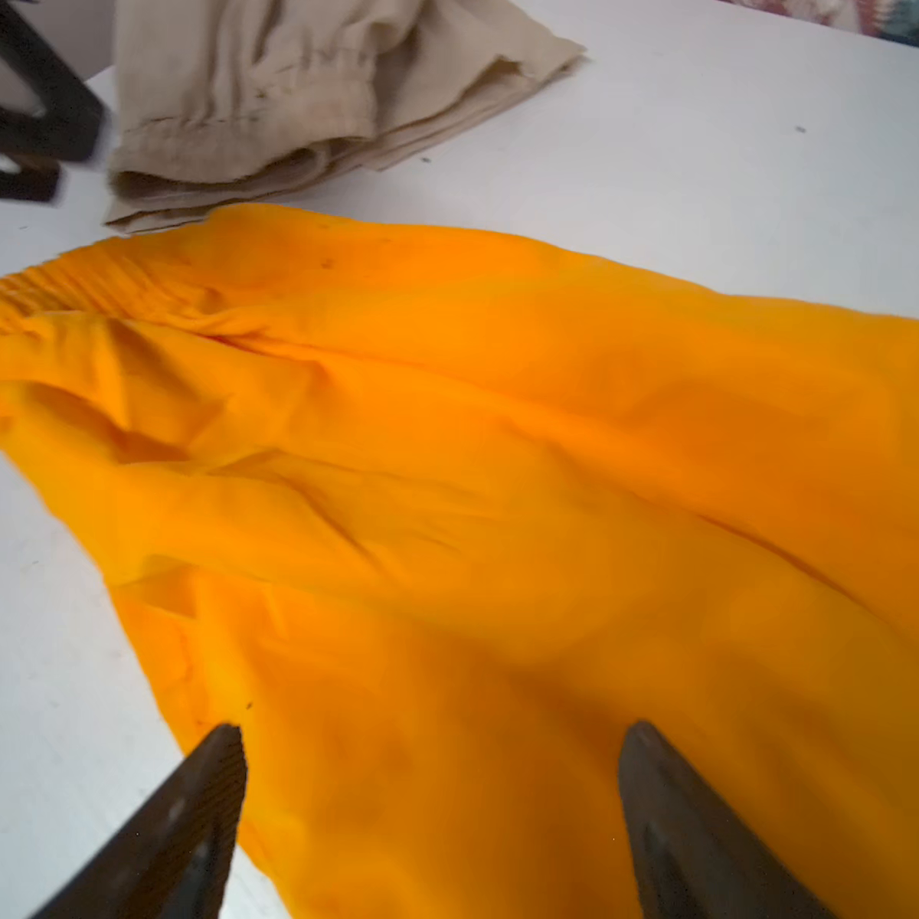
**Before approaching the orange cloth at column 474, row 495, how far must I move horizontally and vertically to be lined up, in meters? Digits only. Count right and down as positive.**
(+0.015, -0.001)

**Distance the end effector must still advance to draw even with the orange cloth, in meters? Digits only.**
0.080

